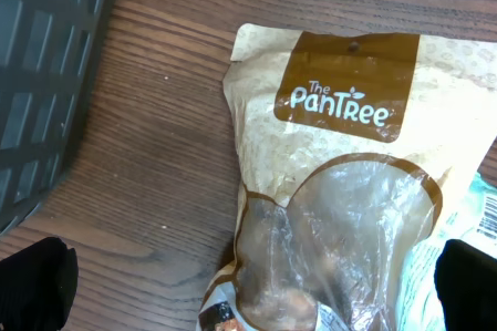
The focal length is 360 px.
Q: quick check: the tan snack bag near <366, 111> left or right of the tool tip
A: Right
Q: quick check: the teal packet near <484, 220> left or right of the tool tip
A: Right
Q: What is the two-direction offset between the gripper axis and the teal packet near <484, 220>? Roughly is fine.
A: 15 cm right / 7 cm down
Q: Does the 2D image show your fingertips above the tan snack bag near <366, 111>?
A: No
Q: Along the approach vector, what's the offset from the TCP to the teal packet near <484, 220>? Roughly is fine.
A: 10 cm
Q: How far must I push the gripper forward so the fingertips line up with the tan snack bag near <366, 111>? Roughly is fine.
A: 11 cm
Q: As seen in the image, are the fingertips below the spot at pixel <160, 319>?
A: No
